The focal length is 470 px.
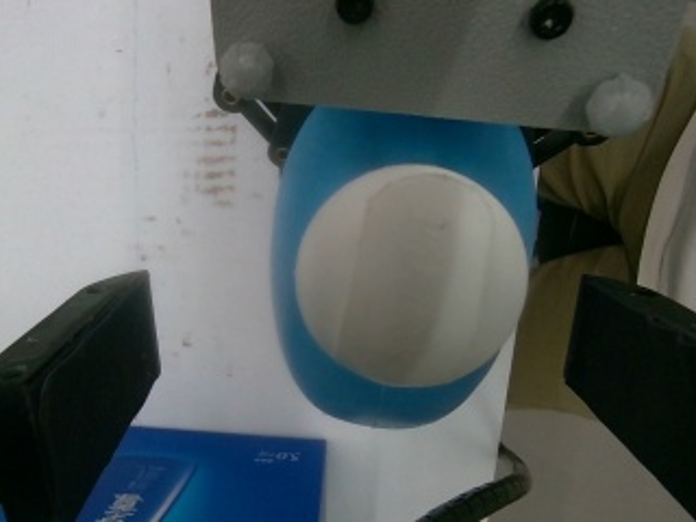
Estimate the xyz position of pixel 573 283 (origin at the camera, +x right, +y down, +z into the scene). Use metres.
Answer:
(0.229, 0.024, 0.501)

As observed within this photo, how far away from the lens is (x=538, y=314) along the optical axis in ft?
1.64

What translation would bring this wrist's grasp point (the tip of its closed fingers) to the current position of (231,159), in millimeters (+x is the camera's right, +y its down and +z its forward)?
(-89, -84, 235)

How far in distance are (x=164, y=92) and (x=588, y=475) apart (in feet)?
3.62

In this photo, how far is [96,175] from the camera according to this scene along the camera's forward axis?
1.153 feet

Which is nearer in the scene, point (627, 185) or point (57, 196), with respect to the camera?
point (57, 196)

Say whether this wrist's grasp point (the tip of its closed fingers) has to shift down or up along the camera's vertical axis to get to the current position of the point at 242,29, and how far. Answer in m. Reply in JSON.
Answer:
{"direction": "up", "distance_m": 0.048}

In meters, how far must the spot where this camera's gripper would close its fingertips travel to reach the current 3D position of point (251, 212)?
0.26

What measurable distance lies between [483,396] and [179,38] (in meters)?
0.36

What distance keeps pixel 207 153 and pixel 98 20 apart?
12.4 cm

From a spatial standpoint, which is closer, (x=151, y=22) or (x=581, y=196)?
(x=151, y=22)

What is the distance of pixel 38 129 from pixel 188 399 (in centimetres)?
24.4

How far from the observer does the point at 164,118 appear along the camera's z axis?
34.5 cm

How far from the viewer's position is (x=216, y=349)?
374 mm

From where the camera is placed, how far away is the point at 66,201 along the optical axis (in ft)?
1.16

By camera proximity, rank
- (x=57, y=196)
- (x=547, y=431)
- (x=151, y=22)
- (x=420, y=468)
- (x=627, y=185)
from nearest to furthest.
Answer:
(x=151, y=22)
(x=57, y=196)
(x=420, y=468)
(x=627, y=185)
(x=547, y=431)

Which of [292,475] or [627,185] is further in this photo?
[627,185]

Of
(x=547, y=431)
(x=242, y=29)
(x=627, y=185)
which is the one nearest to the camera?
(x=242, y=29)

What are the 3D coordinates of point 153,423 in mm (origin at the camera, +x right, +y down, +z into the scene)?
(-164, 137, 385)

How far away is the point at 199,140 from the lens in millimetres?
347

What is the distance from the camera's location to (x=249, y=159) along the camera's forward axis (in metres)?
0.35

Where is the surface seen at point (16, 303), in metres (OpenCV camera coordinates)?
(-0.274, 0.035, 0.368)

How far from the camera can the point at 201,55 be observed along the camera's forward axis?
13.26 inches

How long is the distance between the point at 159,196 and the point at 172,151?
3.6 centimetres

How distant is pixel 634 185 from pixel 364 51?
18.56 inches

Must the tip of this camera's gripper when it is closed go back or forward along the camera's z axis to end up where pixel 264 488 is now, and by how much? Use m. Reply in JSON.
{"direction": "forward", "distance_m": 0.208}

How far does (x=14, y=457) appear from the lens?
0.195ft
